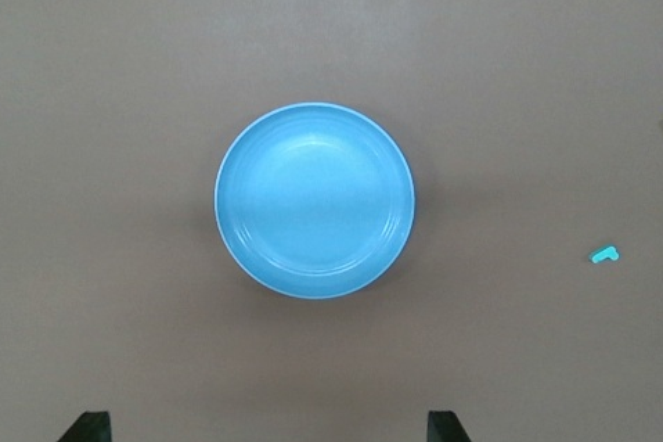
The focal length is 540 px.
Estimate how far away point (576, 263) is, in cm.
55.4
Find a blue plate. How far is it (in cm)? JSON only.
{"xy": [314, 189], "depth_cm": 54.4}
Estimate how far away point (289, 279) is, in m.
0.552
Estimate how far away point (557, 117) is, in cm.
52.3
